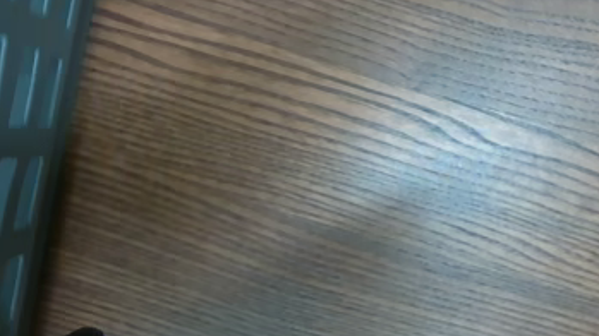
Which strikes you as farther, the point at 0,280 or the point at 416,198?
the point at 416,198

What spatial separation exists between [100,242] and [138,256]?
0.018 meters

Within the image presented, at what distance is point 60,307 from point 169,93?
109mm

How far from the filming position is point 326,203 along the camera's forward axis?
26.4 centimetres

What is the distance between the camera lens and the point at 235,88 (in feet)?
0.876

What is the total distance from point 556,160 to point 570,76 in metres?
0.042

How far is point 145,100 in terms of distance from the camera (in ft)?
0.887

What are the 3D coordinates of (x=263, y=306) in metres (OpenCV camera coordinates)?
(-0.016, 0.064, 0.267)

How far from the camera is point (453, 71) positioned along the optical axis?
0.846 ft

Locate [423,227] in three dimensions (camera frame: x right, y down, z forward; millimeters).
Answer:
(59, 28, 260)

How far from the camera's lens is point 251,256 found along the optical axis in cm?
26.7

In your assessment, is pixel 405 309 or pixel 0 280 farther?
pixel 405 309

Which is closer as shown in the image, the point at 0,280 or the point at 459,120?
the point at 0,280

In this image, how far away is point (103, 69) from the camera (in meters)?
0.272

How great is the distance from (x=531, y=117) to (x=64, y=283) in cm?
23.1

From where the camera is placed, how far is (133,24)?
270 mm

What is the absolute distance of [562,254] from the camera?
0.835 ft

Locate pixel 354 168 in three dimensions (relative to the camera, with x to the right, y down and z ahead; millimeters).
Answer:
(27, 0, 263)

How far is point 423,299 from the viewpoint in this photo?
26.1 cm

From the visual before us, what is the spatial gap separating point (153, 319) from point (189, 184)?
0.065 meters

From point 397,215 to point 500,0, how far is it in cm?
11.5
